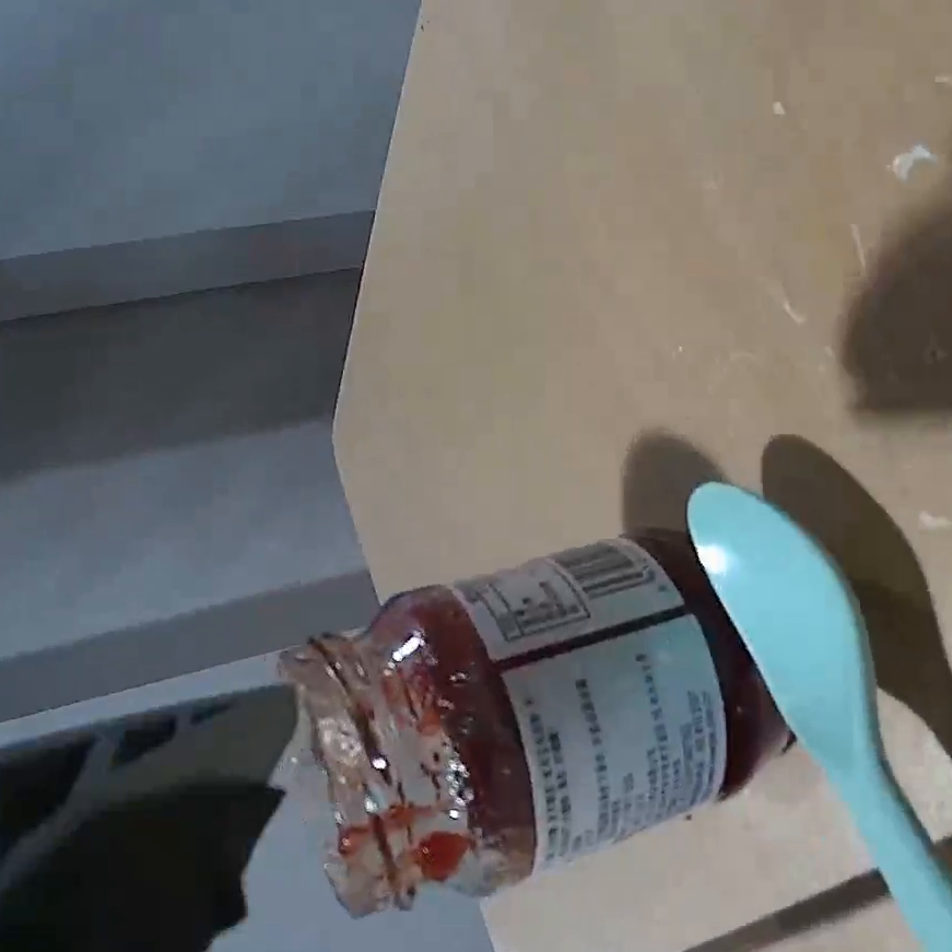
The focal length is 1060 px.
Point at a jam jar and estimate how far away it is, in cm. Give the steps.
Location: (528, 714)
Opposite edges: (467, 580), (579, 854)
Span in the image = √((579 − 467)² + (854 − 580)²) = 296 px
Physical span ≈ 5.1 cm
Depth = focal length × physical span ÷ span in the image = 1060 × 5.1 ÷ 296 = 18.3 cm
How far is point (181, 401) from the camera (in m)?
1.911
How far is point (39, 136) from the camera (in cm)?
187.8
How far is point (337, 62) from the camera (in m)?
2.216
